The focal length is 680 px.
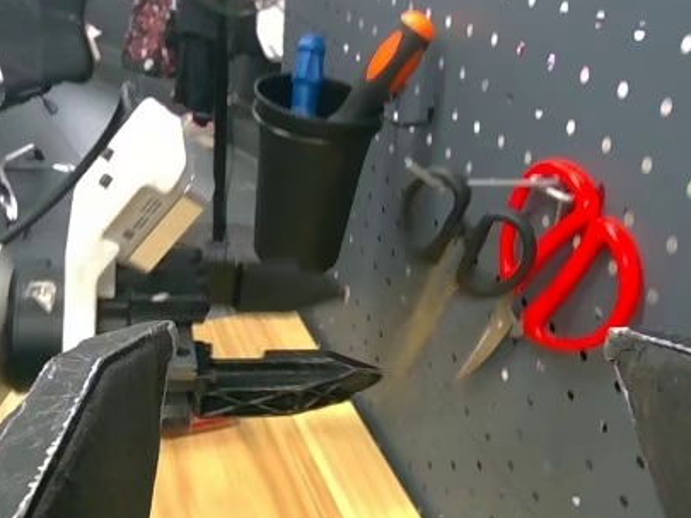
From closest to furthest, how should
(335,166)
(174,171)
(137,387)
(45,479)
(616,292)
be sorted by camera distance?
1. (45,479)
2. (137,387)
3. (174,171)
4. (616,292)
5. (335,166)

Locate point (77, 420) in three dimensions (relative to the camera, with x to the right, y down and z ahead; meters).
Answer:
(-0.028, 0.017, 0.069)

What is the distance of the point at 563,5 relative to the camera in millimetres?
321

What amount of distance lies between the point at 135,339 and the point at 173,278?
183 mm

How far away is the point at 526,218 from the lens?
1.132ft

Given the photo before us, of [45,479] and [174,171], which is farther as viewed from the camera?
[174,171]

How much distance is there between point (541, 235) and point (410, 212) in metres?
0.14

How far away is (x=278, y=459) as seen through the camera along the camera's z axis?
1.708ft

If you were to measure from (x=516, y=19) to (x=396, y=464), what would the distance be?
34.3 centimetres

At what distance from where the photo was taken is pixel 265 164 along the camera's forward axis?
445mm

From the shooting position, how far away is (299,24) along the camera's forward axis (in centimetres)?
62.4

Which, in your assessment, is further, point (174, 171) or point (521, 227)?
point (521, 227)

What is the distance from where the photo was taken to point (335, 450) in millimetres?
538

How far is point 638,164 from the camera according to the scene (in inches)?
11.43

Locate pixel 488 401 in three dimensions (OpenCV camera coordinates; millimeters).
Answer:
(89, 88, 414)

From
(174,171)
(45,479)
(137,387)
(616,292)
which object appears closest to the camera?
(45,479)

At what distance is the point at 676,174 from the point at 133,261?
219mm

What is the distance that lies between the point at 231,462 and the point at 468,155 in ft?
0.95

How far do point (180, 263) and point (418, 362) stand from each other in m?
0.26

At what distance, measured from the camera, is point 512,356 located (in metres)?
0.39

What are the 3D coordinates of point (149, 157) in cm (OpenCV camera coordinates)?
(-7.0, -3.6, 24.1)

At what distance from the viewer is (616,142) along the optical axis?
0.983 ft

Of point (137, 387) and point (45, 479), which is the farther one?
point (137, 387)
